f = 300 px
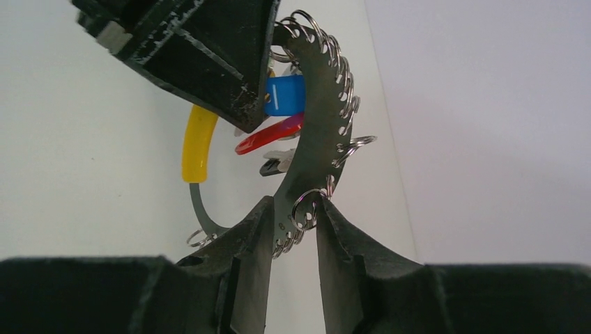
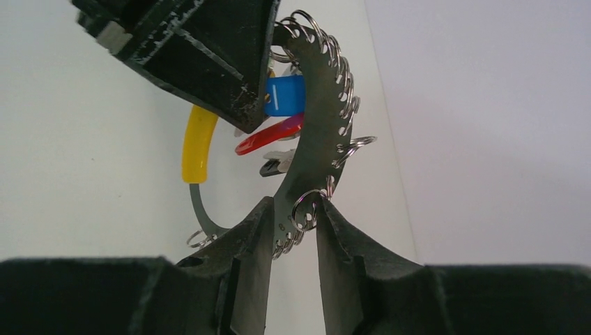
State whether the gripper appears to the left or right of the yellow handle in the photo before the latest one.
right
